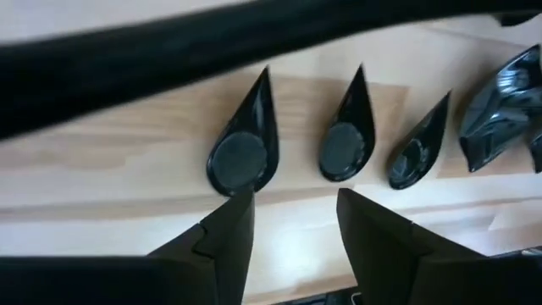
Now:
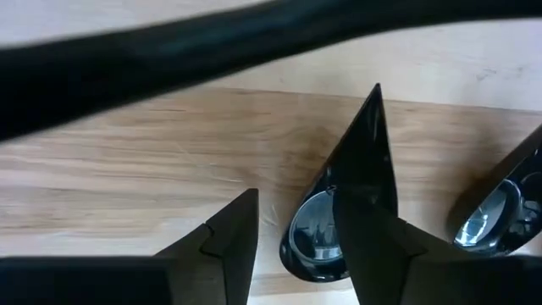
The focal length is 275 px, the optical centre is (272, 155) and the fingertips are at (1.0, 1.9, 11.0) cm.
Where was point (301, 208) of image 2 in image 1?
[220, 146]
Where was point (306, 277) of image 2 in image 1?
[225, 192]
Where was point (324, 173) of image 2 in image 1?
[233, 122]
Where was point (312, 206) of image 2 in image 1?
[227, 144]
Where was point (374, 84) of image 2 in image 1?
[263, 64]
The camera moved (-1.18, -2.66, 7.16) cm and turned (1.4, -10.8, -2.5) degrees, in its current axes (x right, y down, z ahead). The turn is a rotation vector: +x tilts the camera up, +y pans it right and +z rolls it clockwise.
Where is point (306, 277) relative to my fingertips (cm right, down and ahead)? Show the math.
Same point in image 1: (225, 192)
Lens distortion: small
Without the rotation = (225, 192) rotated by (-1.4, 10.8, 2.5) degrees = (276, 197)
Shift in y = 197 - 277 = -80 px
Pixels from centre = 197 - 155 = 42 px
Depth = (focal length * move down - pixels from centre * move ahead) / shift = (275 * (-2.66) - 42 * 7.16) / (-80) = (-731.5 - 300.72) / (-80) = -1032.22 / (-80) = 12.9 cm
Right of the camera = (x - centre x) * depth / focal length = (306 - 272) * 12.9 / 275 = 1.6 cm
Down from the camera = (y - centre y) * depth / focal length = (277 - 155) * 12.9 / 275 = 5.7 cm
Offset = (right, down, depth) - fingertips = (1.6, 5.7, 12.9) - (1.0, 1.9, 11.0) = (0.6, 3.8, 1.9) cm
Would closing now pinch that exact spot? no
